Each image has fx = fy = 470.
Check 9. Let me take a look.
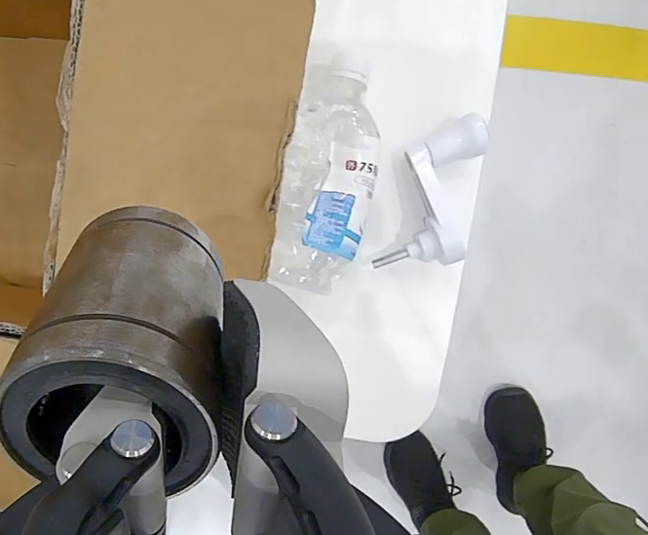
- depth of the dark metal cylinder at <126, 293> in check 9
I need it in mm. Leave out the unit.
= 100
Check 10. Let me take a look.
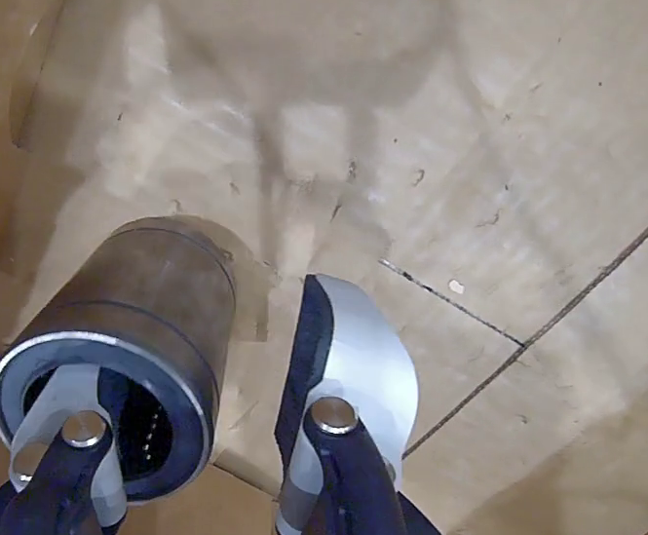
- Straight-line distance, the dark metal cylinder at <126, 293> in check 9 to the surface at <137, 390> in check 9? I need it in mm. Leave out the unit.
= 23
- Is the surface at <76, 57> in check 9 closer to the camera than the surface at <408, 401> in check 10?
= no
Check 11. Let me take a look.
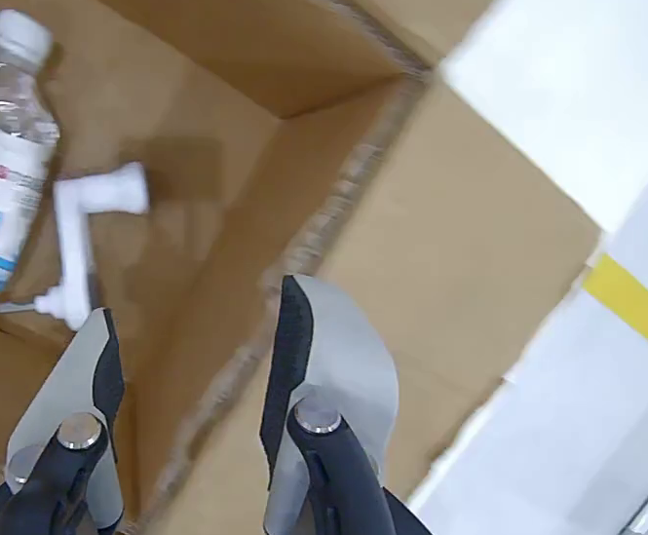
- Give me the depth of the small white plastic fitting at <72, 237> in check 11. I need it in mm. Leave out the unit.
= 273
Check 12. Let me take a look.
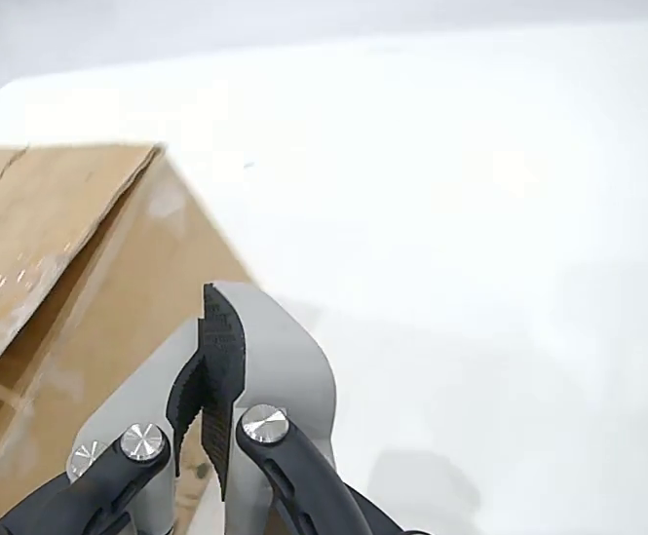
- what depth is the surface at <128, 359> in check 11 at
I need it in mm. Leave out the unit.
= 314
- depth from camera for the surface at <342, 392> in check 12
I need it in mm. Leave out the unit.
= 280
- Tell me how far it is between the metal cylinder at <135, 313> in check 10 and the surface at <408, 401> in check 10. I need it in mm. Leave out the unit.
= 60
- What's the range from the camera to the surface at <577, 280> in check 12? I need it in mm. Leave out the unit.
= 281
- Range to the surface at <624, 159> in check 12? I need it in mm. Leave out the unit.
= 310
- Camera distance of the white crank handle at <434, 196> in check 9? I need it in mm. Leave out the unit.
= 386
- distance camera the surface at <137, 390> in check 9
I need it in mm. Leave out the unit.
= 91
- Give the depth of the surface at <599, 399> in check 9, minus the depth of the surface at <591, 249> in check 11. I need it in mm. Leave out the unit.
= 855
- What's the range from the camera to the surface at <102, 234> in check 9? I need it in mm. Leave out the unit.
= 118
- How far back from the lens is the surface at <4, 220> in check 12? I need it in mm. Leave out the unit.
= 195
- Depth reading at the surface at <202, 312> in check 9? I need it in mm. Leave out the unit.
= 113
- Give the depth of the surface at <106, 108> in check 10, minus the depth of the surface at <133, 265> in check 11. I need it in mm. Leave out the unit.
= -174
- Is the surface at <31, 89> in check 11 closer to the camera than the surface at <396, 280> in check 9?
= yes
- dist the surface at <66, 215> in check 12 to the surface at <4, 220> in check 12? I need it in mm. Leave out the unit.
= 43
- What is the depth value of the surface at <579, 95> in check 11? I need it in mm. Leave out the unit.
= 419
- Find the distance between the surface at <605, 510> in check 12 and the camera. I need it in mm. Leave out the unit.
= 221
